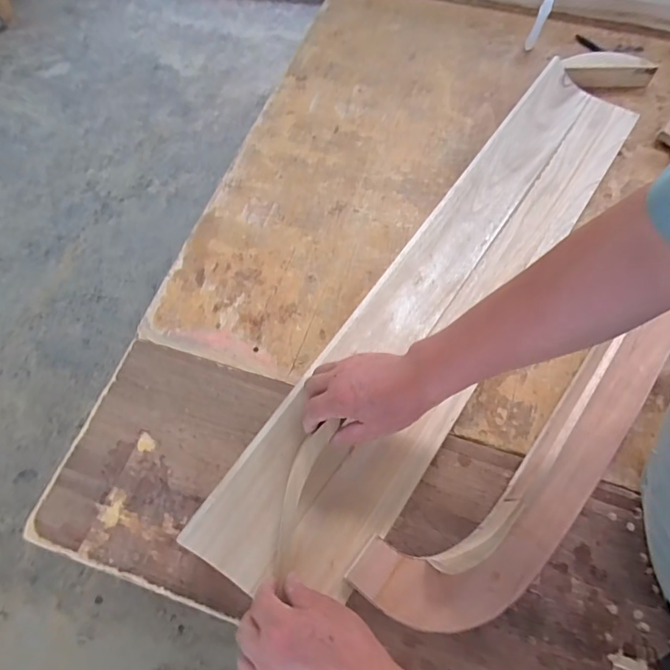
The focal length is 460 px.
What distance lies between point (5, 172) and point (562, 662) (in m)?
2.389

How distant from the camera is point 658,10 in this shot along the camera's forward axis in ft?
3.368

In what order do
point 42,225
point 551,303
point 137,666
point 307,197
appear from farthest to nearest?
point 42,225 > point 137,666 > point 307,197 > point 551,303

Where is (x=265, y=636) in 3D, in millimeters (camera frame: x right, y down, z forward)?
(-57, 248, 387)

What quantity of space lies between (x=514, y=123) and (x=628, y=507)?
0.578 meters

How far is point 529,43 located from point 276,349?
0.843 meters

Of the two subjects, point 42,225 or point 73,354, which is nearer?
point 73,354

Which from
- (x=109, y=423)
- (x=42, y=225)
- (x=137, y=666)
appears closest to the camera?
(x=109, y=423)

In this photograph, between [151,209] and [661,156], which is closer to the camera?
[661,156]

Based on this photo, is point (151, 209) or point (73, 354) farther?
point (151, 209)

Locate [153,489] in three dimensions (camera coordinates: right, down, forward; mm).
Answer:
(-219, 186, 562)

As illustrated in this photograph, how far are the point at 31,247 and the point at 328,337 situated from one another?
1.591 metres

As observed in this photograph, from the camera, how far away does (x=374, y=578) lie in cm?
46.3

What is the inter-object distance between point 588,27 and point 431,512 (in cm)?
110.3

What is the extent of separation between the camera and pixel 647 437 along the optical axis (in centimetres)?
58.3

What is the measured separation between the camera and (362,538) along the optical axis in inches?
19.48

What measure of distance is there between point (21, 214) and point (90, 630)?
1503 mm

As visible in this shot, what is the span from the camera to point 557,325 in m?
0.363

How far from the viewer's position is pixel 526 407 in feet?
1.982

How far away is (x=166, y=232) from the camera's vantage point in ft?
5.706

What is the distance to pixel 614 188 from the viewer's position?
0.776 metres

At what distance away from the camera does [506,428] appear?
591 mm

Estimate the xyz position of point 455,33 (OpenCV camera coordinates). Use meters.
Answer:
(0.257, -0.645, 0.976)
